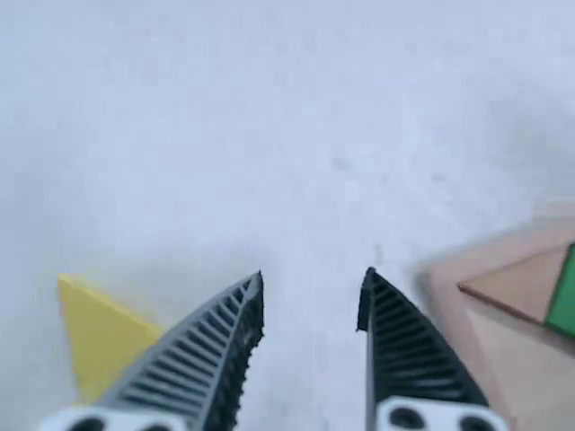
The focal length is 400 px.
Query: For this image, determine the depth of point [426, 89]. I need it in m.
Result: 0.188 meters
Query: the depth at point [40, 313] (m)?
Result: 0.183 meters
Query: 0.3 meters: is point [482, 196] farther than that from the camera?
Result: no
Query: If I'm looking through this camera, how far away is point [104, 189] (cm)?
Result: 19.3 centimeters
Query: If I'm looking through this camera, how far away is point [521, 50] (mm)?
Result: 187 millimeters
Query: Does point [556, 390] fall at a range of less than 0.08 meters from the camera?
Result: no
